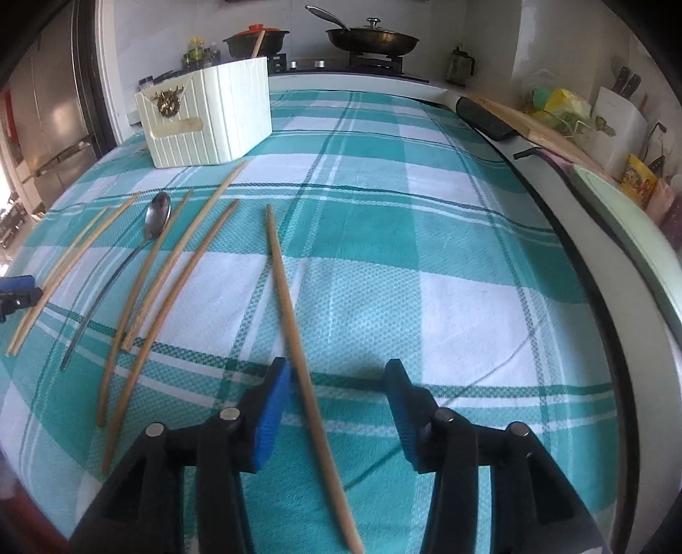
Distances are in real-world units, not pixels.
d(pixel (219,407), pixel (289,266)): 9.7 cm
d(pixel (448,395), pixel (326,243)): 12.6 cm
d(pixel (559,268), pixel (478,327)): 13.6 cm
depth order pixel (289,266) vs pixel (309,426) - farther: Pixel (289,266)
estimated depth of pixel (559,268): 17.9 cm
camera range to pixel (326,243): 18.2 cm
